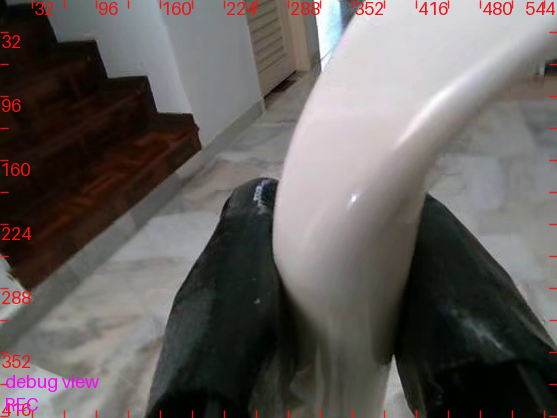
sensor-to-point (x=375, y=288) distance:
62 mm
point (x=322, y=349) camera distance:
66 mm
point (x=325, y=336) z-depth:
65 mm
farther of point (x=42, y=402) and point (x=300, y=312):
Point (x=42, y=402)
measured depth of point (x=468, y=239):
73 mm
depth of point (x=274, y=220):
63 mm
